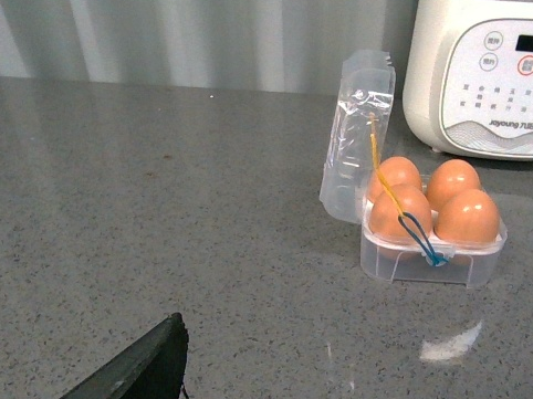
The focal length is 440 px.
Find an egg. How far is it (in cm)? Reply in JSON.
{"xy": [468, 219], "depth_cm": 29.0}
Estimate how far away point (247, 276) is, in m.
0.310
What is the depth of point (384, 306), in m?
0.289
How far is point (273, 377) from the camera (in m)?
0.238
